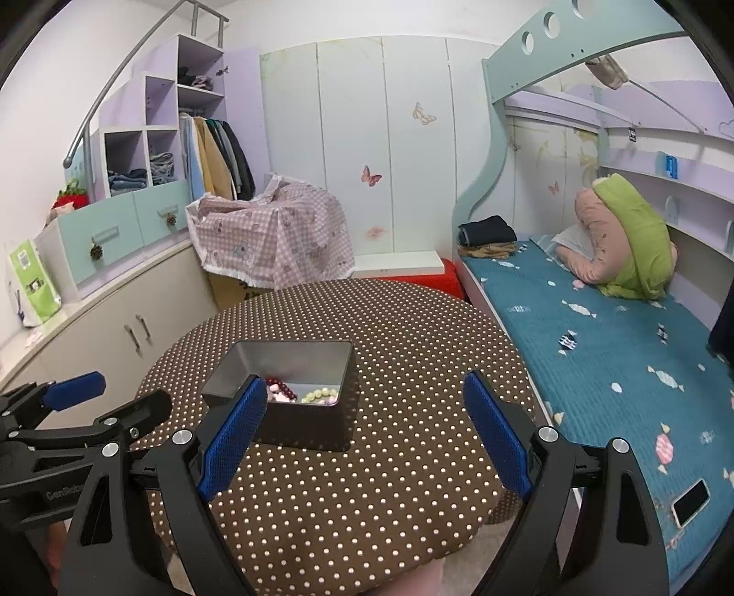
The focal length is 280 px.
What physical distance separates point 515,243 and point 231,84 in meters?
2.140

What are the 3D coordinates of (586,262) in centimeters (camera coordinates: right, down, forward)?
(113.3, -21.3, 108.6)

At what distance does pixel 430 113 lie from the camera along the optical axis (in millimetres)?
1399

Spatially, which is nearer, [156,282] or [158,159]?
[156,282]

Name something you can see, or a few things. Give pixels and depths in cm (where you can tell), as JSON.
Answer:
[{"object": "phone", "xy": [689, 502]}, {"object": "teal cover", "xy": [619, 358]}, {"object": "tin", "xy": [298, 358], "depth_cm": 31.9}]

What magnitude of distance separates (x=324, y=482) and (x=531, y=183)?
6.436ft

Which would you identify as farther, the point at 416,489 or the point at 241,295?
the point at 241,295

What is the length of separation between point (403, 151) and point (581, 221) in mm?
1130

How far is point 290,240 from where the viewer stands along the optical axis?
1101 millimetres

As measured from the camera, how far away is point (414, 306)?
19.34 inches

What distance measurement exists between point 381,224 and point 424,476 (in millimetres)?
1694

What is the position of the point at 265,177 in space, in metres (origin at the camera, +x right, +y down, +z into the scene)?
(-0.599, -0.797, 1.574)

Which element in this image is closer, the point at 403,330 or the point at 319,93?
the point at 403,330

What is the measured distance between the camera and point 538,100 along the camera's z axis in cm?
117.8

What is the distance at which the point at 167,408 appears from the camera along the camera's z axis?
125 millimetres

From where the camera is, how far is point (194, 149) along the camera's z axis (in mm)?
1063

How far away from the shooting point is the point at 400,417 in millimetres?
281

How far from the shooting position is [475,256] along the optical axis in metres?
1.487
